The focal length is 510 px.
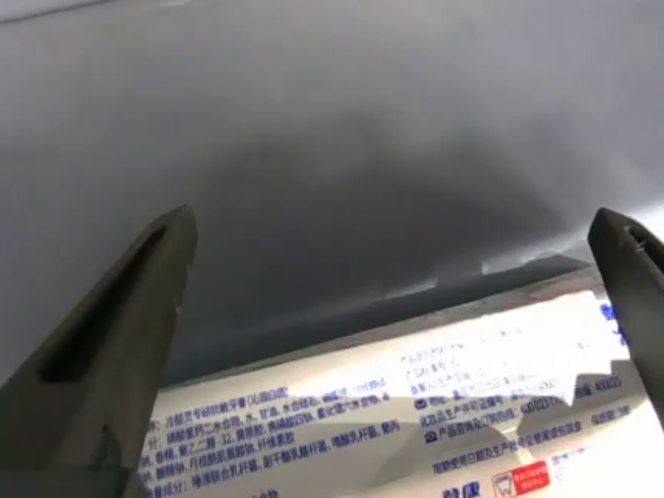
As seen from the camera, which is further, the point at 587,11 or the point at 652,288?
the point at 587,11

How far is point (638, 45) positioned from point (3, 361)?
25.5 centimetres

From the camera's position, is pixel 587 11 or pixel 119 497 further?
pixel 587 11

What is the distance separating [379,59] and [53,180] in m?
0.125

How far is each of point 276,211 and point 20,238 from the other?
85 millimetres

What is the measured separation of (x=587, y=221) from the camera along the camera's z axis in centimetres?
17.3

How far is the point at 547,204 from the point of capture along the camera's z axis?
175mm

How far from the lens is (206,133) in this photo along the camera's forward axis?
18.5cm

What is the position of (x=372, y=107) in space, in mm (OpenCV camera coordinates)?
(15, -52, 188)

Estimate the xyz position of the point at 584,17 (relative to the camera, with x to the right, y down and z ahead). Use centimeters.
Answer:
(10.3, -9.4, 20.2)

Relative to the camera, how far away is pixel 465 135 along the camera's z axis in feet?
0.605

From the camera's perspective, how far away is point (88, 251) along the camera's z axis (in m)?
0.172

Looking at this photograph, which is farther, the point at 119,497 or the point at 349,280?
the point at 349,280

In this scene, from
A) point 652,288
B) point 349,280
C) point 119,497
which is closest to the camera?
point 119,497

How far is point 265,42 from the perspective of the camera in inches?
7.80

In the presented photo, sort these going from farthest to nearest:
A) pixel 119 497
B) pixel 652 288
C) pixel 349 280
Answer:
pixel 349 280, pixel 652 288, pixel 119 497

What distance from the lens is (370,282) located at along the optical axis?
16.7 centimetres

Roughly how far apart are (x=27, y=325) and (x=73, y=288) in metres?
0.017

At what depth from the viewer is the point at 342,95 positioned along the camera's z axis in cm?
19.0

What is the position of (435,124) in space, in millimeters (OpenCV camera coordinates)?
(38, -46, 186)

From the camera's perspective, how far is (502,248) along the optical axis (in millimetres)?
169

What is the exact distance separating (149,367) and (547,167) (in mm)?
148

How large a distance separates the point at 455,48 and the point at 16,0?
16.7 cm
